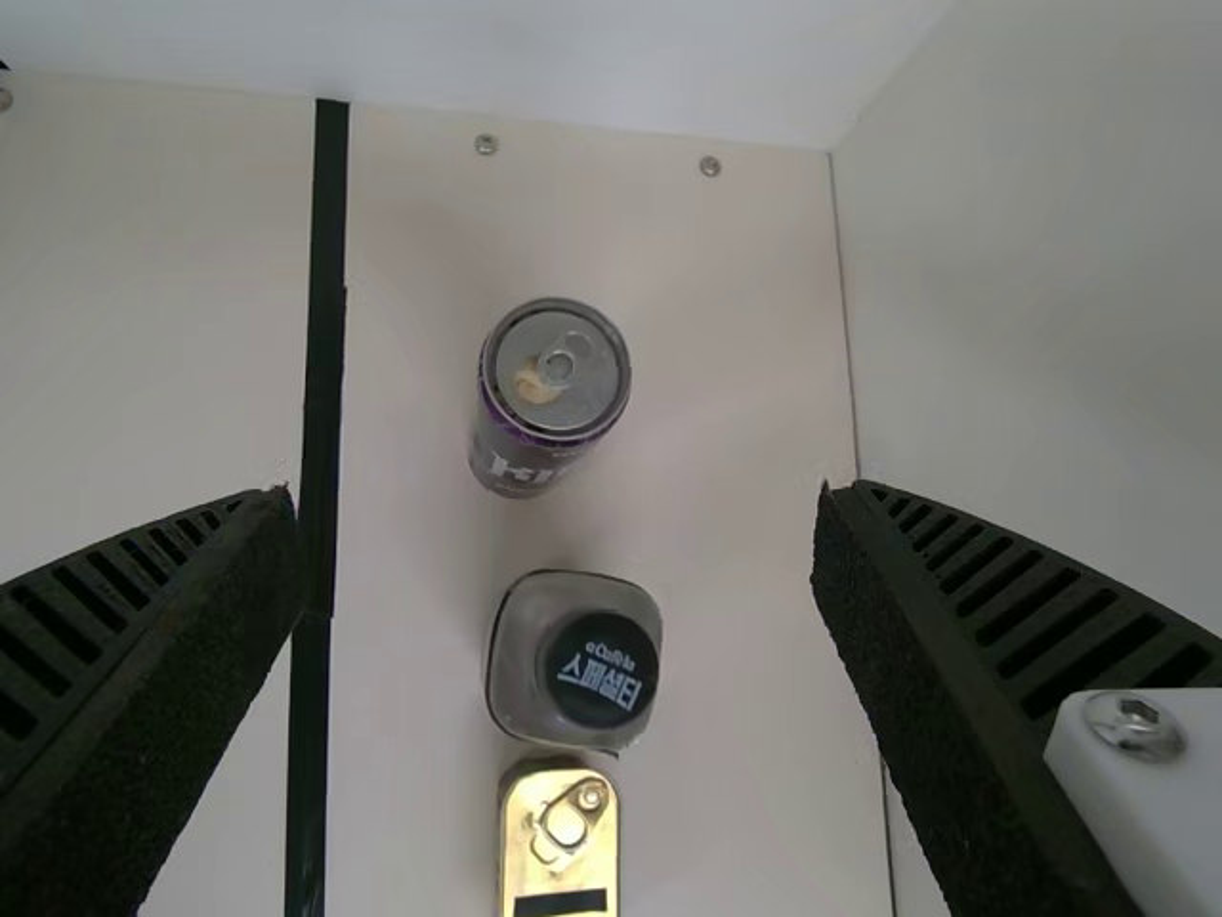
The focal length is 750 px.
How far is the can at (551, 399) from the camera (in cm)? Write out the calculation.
Real size ~ 5.3 cm
Edges: (479, 391), (623, 408)
Apparent size = sqrt((623 - 479)**2 + (408 - 391)**2) = 145 px
Distance = focal length * real size / apparent size = 750 * 5.3 / 145 = 27.4 cm
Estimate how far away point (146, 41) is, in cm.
38.4
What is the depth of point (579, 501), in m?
0.420
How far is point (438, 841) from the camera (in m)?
0.373
